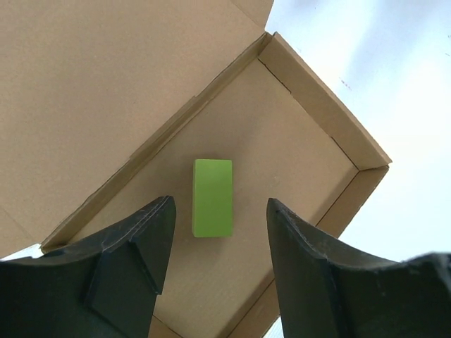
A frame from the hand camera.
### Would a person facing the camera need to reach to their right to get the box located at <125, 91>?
yes

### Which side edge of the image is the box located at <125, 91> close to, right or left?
left

